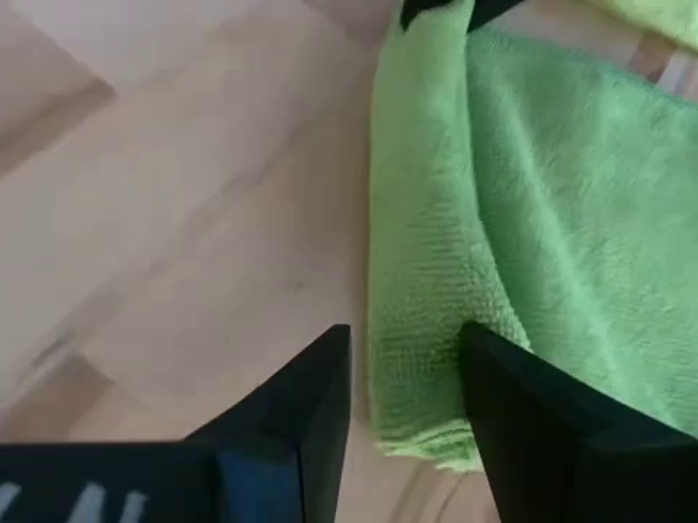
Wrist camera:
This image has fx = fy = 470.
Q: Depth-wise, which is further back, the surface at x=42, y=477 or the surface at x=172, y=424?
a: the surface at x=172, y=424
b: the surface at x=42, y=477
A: a
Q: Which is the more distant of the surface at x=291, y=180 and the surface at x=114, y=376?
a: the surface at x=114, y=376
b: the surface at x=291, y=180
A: b
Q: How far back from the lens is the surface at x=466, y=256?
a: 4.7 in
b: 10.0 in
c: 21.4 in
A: a
